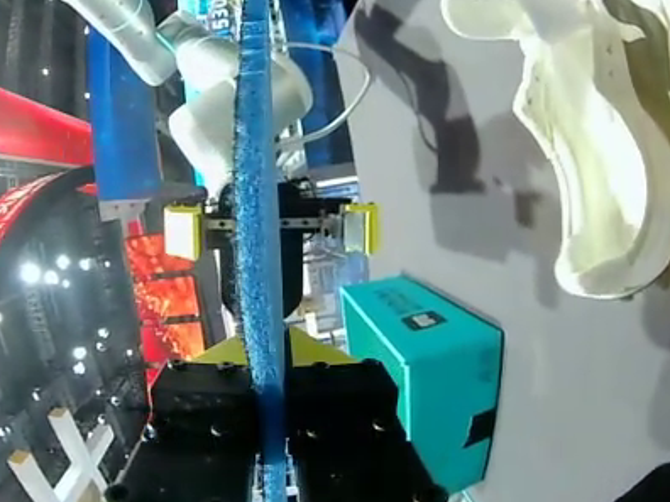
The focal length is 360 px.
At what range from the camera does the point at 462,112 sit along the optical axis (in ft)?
1.40

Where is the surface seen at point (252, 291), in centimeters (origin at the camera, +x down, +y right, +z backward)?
(0.9, -1.8, -7.7)

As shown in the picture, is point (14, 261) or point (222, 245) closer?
point (222, 245)

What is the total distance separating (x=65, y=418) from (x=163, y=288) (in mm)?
3095

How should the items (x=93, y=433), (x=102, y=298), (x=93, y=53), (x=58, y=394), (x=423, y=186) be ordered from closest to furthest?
1. (x=423, y=186)
2. (x=93, y=53)
3. (x=58, y=394)
4. (x=93, y=433)
5. (x=102, y=298)

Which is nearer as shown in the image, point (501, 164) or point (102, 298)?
point (501, 164)

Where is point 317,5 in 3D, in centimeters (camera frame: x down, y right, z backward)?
(-178.8, -8.6, -218.7)

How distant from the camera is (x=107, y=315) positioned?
5.52 m

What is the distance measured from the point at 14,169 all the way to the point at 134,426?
522.5 cm

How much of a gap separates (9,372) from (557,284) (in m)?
5.62

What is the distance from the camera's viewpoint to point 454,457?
447mm

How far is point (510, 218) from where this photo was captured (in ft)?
1.26

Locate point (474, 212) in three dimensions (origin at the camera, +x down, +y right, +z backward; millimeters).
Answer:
(-47, 190, -458)

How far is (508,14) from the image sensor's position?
0.485 ft

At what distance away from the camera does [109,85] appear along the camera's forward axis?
1980 millimetres

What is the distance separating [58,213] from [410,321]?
19.365 ft

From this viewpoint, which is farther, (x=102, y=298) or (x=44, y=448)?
(x=102, y=298)

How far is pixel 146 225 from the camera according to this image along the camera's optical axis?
5.83 meters

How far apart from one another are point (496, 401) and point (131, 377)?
23.645 ft

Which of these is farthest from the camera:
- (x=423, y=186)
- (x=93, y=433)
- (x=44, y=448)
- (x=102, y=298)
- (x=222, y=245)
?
(x=102, y=298)

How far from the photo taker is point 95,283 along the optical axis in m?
5.27

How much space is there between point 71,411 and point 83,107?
5.18 meters

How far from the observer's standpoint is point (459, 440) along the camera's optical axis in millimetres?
443
